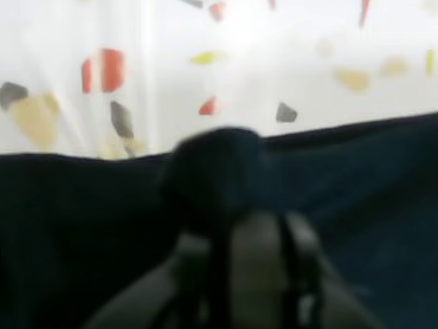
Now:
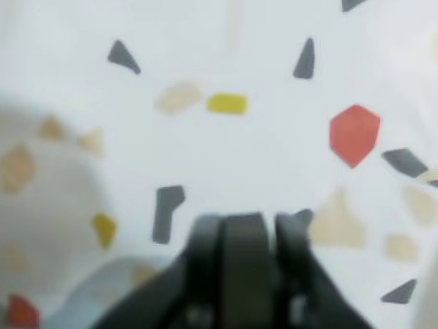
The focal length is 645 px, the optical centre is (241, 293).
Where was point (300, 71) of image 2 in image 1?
out of view
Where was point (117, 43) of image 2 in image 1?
out of view
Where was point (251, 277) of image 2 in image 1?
on the gripper
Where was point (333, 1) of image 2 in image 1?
out of view
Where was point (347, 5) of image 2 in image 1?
out of view
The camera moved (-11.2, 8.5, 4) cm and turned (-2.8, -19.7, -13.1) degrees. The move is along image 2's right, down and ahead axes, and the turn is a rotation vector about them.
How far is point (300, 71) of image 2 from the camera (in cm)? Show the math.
In image 1: out of view, so can't triangulate
Depth ≈ 15.5 cm
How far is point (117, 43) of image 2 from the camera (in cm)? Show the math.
In image 1: out of view, so can't triangulate
Depth ≈ 15.1 cm
